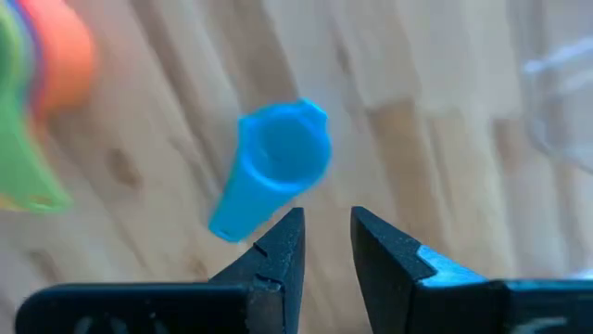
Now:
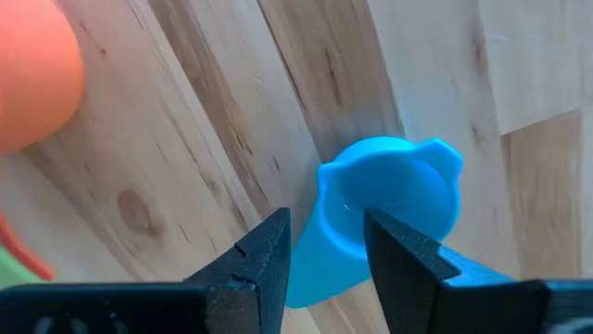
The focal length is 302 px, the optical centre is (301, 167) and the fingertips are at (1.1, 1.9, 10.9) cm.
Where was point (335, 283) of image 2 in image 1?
[258, 212]
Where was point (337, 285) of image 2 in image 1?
[259, 213]
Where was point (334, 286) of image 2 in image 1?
[257, 214]
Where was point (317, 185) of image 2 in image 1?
[241, 135]
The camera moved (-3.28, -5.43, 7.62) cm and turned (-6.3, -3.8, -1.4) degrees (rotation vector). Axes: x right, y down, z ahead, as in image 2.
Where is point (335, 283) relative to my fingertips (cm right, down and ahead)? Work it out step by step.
In image 1: (258, 212)
Lens distortion: small
With the camera's turn undone = (258, 212) rotated by (6.3, 3.8, 1.4) degrees = (278, 177)
Shift in y = 177 - 283 = -106 px
Pixels from centre = 177 - 167 = 10 px
Depth = (focal length * move down - pixels from centre * move ahead) / shift = (302 * (-5.43) - 10 * 7.62) / (-106) = (-1639.86 - 76.2) / (-106) = -1716.06 / (-106) = 16.2 cm
Right of the camera = (x - centre x) * depth / focal length = (335 - 301) * 16.2 / 302 = 1.8 cm
Down from the camera = (y - centre y) * depth / focal length = (283 - 167) * 16.2 / 302 = 6.2 cm
From the fingertips = (right, down, depth) - fingertips = (1.8, 6.2, 16.2) - (1.1, 1.9, 10.9) = (0.7, 4.3, 5.3) cm
Between the fingers? no
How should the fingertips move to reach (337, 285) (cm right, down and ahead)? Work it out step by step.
In image 1: (259, 213)
Lens distortion: small
With the camera's turn undone = (259, 213) rotated by (6.3, 3.8, 1.4) degrees = (279, 178)
Shift in y = 178 - 285 = -107 px
Pixels from centre = 178 - 167 = 11 px
Depth = (focal length * move down - pixels from centre * move ahead) / shift = (302 * (-5.43) - 11 * 7.62) / (-107) = (-1639.86 - 83.82) / (-107) = -1723.68 / (-107) = 16.1 cm
Right of the camera = (x - centre x) * depth / focal length = (337 - 301) * 16.1 / 302 = 1.9 cm
Down from the camera = (y - centre y) * depth / focal length = (285 - 167) * 16.1 / 302 = 6.3 cm
From the fingertips = (right, down, depth) - fingertips = (1.9, 6.3, 16.1) - (1.1, 1.9, 10.9) = (0.8, 4.4, 5.2) cm
Between the fingers? no
